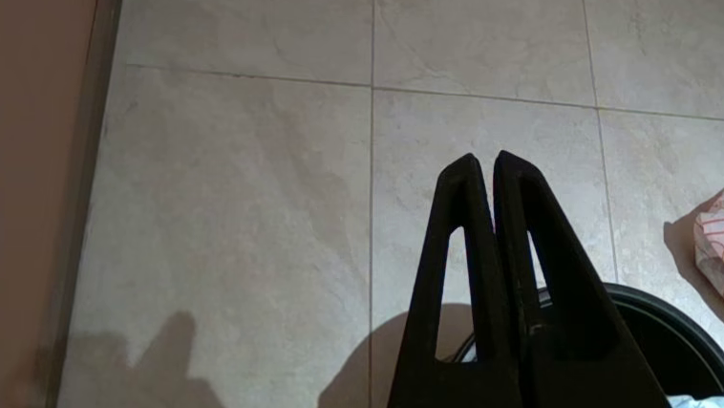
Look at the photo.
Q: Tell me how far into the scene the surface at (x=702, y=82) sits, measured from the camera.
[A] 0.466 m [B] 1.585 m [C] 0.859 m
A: [C]
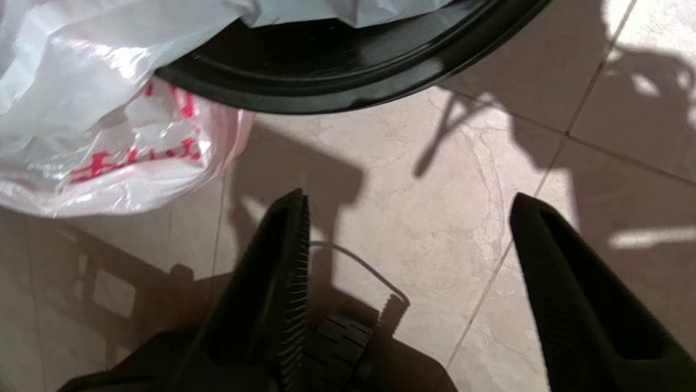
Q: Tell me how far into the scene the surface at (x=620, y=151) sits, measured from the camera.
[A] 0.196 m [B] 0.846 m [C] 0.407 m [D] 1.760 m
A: [C]
